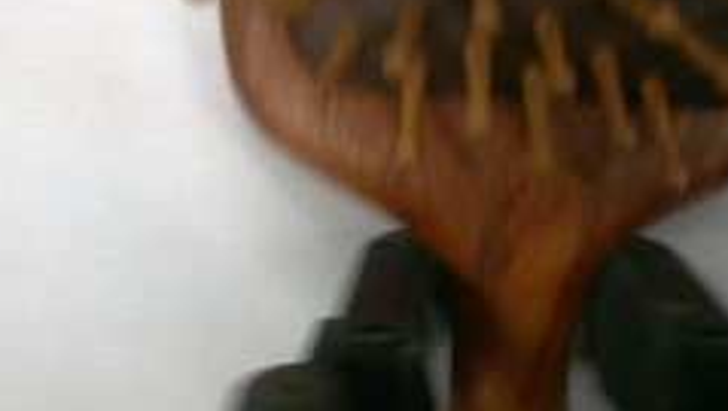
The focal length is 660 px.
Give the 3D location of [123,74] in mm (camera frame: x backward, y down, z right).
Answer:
(-103, -19, -35)

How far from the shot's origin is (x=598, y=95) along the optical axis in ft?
0.241

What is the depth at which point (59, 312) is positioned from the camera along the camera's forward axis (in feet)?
0.356

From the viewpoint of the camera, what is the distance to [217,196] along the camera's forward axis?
0.105m

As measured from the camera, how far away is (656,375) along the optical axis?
6.6 cm

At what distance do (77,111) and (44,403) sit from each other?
47 mm

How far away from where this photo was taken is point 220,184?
4.11 inches

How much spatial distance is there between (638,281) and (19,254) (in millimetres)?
91

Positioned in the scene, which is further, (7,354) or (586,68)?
(7,354)

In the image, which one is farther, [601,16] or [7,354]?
[7,354]

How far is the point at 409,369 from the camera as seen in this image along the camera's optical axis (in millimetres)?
69

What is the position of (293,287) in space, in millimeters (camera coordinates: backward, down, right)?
(-106, 13, -11)

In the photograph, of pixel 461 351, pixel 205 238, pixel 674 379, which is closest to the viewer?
pixel 674 379

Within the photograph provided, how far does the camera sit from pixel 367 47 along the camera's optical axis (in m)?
0.076

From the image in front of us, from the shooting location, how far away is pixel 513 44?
72 mm

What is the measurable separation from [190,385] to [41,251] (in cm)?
3.1

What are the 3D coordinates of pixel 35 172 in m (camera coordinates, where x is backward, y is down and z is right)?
(-0.106, -0.005, -0.049)

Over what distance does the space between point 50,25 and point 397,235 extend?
5.9 cm

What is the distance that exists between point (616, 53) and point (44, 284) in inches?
3.55

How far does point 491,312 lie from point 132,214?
58 mm

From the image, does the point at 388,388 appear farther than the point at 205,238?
No

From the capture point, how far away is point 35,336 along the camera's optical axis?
0.109 meters

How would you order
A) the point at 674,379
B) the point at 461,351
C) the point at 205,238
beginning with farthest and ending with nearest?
the point at 205,238, the point at 461,351, the point at 674,379
